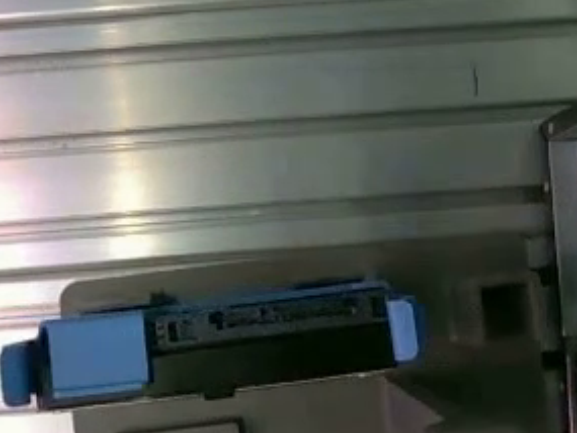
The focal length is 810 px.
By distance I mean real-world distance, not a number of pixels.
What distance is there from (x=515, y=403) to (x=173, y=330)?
21.1 centimetres

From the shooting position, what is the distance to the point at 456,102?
1.274 ft

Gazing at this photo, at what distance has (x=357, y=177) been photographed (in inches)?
15.11

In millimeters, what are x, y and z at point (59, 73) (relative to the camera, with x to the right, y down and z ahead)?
(-109, -68, 384)

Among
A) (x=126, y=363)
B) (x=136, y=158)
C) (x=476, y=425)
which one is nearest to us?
(x=126, y=363)

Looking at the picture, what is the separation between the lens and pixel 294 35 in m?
0.39

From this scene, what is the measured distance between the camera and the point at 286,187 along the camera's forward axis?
382 mm

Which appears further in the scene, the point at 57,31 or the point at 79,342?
the point at 57,31

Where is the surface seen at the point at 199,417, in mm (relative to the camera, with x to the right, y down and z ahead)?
(-40, 92, 362)

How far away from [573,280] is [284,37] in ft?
0.58

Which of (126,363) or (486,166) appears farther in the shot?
(486,166)

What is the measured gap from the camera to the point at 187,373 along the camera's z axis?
220 mm

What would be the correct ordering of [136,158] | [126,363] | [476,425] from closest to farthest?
1. [126,363]
2. [476,425]
3. [136,158]

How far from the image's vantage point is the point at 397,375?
0.37 meters

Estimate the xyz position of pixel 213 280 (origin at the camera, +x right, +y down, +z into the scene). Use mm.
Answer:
(-35, 30, 374)

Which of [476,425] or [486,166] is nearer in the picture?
[476,425]

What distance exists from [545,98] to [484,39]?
41 millimetres

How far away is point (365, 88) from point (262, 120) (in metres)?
0.05

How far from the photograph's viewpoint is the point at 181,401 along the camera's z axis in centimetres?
36.3

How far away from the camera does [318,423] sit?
36.5cm

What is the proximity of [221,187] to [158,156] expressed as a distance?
33mm

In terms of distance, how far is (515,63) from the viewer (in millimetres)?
391

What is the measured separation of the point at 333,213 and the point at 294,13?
9.8 cm
